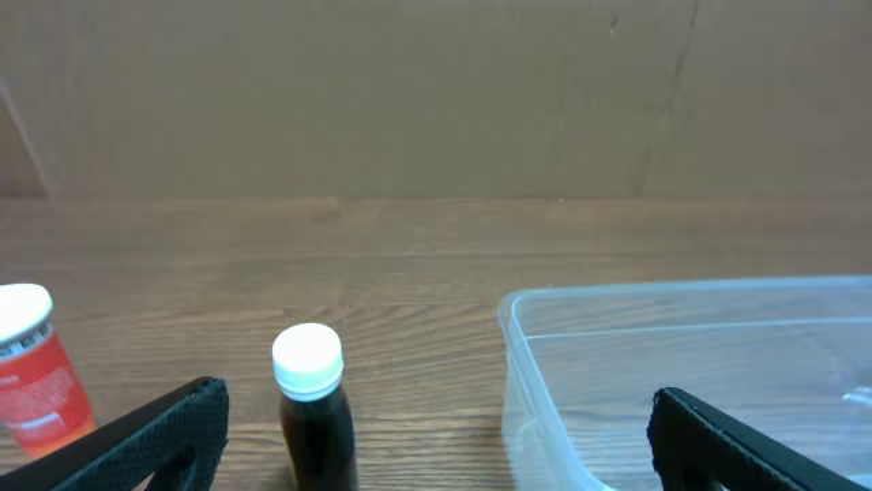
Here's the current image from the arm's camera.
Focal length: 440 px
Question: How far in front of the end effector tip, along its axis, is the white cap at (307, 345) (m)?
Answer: 0.082

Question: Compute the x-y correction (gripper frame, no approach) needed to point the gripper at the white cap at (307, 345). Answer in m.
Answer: left 0.056 / down 0.050

